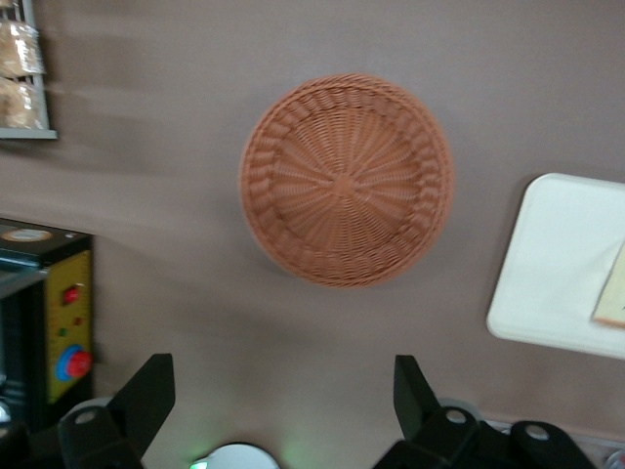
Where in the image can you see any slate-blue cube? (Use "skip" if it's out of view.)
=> skip
Where in the image do you see any tray, and how far from the camera (in inches)? (Use "skip" if it's out of view.)
=> (571,265), 22.7 inches
Does this frame include the basket? Write 1 for yes and 0 for no.
=> 1
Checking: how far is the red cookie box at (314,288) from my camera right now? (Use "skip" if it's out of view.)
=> skip
How far away does the spot at (455,228) sit from the point where this was shot?
=> ~22.8 inches
How far into the scene is the spot at (584,46), counting from the camera?
=> ~19.8 inches
